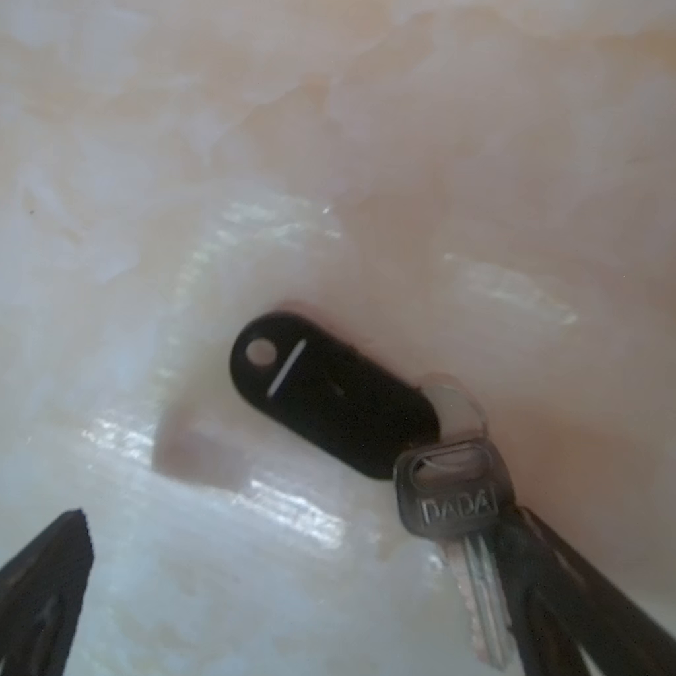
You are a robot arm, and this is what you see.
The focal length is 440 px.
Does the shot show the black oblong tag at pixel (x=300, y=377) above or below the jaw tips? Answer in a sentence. The black oblong tag at pixel (x=300, y=377) appears above the jaw tips in the shot.
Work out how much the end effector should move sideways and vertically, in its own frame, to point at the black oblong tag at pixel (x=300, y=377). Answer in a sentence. The sideways and vertical offset from the gripper's axis to the black oblong tag at pixel (x=300, y=377) is 0.003 m to the right and 0.025 m up.
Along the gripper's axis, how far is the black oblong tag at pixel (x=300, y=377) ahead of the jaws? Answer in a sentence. The along-axis distance from the fingertips to the black oblong tag at pixel (x=300, y=377) works out to 0.018 m.
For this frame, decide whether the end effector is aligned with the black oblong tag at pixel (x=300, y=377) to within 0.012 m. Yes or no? no
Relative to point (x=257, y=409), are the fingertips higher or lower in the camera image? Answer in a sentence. In the camera image, the fingertips appear lower than point (x=257, y=409).
